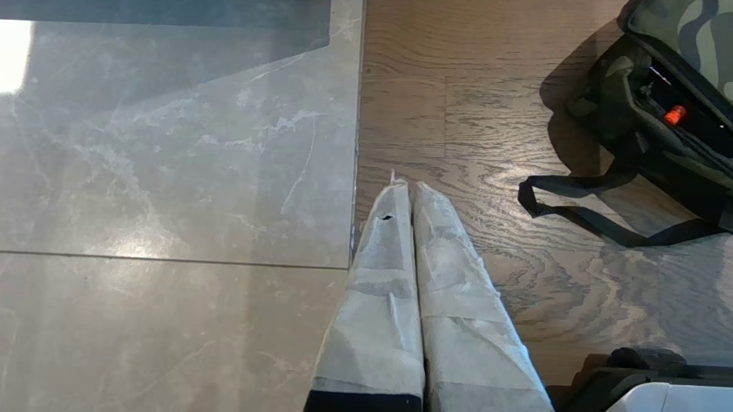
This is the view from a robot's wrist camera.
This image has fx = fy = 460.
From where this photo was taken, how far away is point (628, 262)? Maybe 614mm.
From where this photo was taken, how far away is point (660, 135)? Maybe 520mm.
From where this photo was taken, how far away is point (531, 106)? Maybe 659mm.
